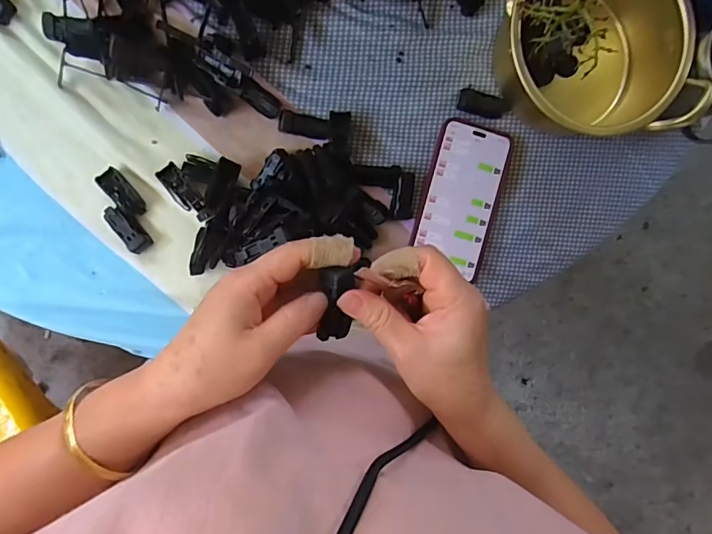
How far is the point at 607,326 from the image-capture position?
56.35 inches

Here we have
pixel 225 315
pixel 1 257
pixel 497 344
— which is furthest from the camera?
pixel 497 344

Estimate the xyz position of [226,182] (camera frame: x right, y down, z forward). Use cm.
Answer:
(-11.9, -7.8, 42.4)

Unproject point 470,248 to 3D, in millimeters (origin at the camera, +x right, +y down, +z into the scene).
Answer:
(117, -19, 469)

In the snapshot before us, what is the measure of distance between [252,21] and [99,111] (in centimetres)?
16.4

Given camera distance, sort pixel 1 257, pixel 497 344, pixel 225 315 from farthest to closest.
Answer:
pixel 497 344 > pixel 1 257 > pixel 225 315

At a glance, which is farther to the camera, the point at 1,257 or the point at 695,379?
the point at 695,379

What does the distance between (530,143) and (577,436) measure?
1.232 metres

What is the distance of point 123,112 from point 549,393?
134.7cm

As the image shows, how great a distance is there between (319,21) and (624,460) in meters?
1.589

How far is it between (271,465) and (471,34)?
1.449 feet

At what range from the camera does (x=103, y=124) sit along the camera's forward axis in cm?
42.8

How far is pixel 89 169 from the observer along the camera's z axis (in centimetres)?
43.0

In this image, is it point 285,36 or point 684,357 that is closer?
point 285,36

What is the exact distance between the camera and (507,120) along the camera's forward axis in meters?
0.471

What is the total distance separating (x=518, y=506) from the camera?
0.232 meters

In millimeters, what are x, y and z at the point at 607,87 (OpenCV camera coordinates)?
(269, -192, 492)

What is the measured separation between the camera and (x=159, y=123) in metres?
0.435

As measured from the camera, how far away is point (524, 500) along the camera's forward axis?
0.782ft

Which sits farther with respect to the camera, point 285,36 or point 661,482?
point 661,482

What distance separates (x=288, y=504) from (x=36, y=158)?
411 millimetres

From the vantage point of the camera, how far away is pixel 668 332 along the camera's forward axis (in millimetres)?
1438

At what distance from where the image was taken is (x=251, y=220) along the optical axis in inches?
16.21
